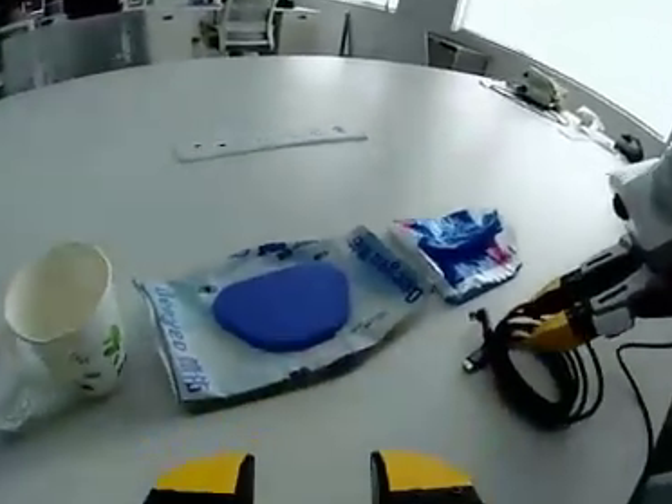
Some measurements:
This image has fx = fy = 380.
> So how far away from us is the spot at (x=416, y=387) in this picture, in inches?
Maybe 10.1 inches.
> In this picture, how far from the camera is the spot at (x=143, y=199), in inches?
Roughly 14.5 inches from the viewpoint.
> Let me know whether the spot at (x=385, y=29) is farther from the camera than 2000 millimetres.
yes
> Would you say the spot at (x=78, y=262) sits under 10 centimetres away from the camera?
no
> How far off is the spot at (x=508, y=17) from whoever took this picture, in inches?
84.8 inches or so.
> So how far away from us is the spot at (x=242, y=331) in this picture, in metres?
Somewhere near 0.254 metres.
